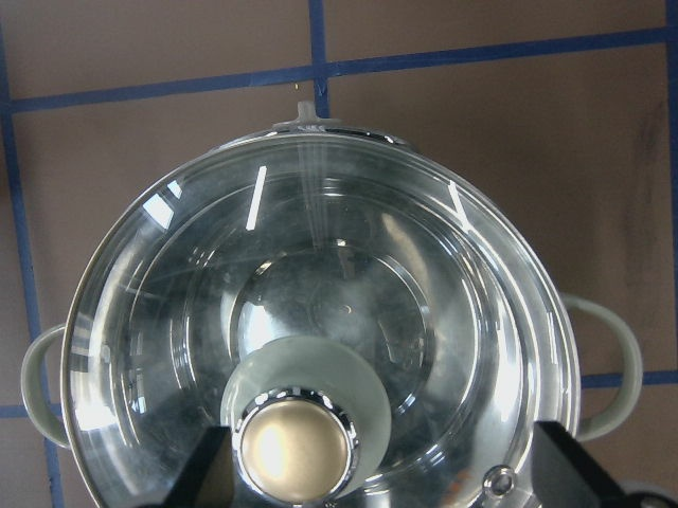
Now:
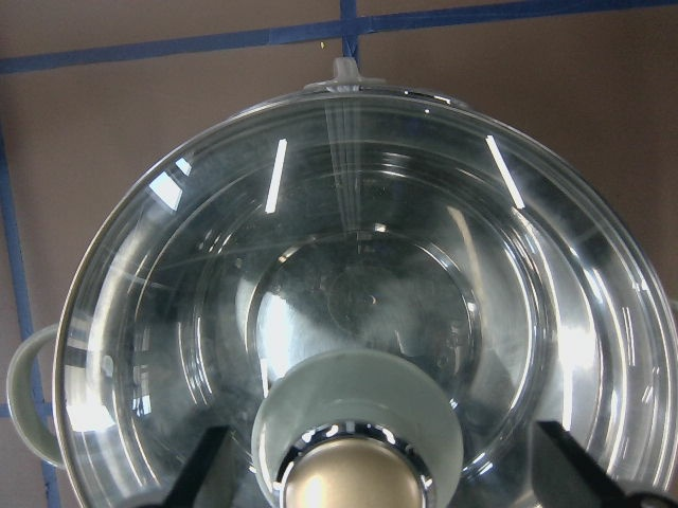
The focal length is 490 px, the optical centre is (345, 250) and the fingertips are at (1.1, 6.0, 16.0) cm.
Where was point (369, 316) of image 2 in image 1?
[336, 321]
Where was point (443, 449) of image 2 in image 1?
[373, 417]
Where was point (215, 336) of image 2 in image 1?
[203, 342]
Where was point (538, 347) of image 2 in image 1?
[483, 350]
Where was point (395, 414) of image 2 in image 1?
[334, 386]
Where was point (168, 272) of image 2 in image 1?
[159, 283]
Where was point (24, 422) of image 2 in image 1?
[36, 412]
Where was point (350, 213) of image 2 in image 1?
[318, 230]
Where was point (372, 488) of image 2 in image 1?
[309, 439]
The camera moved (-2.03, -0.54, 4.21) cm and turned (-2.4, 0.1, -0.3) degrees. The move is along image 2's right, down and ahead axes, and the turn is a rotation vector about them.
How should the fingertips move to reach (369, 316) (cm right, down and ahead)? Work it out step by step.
Same point in image 1: (336, 321)
Lens distortion: small
With the camera's turn undone = (336, 321) rotated by (2.4, -0.1, 0.3) degrees = (335, 300)
Shift in x = 335 − 369 = -34 px
Pixels from centre = 335 − 345 = -10 px
Depth = (focal length × move right − pixels from centre × move ahead) / shift = (490 × (-2.03) − (-10) × 4.21) / (-34) = (-994.7 − (-42.1)) / (-34) = -952.6 / (-34) = 28.0 cm
Right of the camera = (x − centre x) × depth / focal length = (369 − 345) × 28.0 / 490 = 1.4 cm
Down from the camera = (y − centre y) × depth / focal length = (316 − 250) × 28.0 / 490 = 3.8 cm
From the fingertips = (right, down, depth) − fingertips = (1.4, 3.8, 28.0) − (1.1, 6.0, 16.0) = (0.3, -2.2, 12.0) cm
Is that point where the fingertips would close? no
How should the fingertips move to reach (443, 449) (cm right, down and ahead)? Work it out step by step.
Same point in image 1: (373, 417)
Lens distortion: small
With the camera's turn undone = (373, 417) rotated by (2.4, -0.1, 0.3) degrees = (371, 395)
Shift in x = 371 − 443 = -72 px
Pixels from centre = 371 − 345 = 26 px
Depth = (focal length × move right − pixels from centre × move ahead) / shift = (490 × (-2.03) − 26 × 4.21) / (-72) = (-994.7 − 109.46) / (-72) = -1104.16 / (-72) = 15.3 cm
Right of the camera = (x − centre x) × depth / focal length = (443 − 345) × 15.3 / 490 = 3.1 cm
Down from the camera = (y − centre y) × depth / focal length = (449 − 250) × 15.3 / 490 = 6.2 cm
From the fingertips = (right, down, depth) − fingertips = (3.1, 6.2, 15.3) − (1.1, 6.0, 16.0) = (2.0, 0.2, -0.7) cm
Is that point where the fingertips would close? yes
